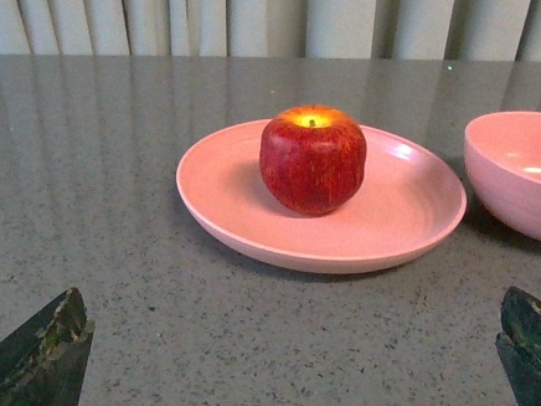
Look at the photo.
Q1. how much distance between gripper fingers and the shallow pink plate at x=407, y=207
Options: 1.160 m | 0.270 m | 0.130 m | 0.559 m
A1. 0.270 m

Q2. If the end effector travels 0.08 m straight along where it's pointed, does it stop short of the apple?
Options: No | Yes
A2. Yes

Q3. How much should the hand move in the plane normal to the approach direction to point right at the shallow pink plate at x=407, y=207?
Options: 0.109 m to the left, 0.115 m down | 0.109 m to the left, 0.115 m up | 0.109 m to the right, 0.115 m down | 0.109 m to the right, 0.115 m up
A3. 0.109 m to the right, 0.115 m down

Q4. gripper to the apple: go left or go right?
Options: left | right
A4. right

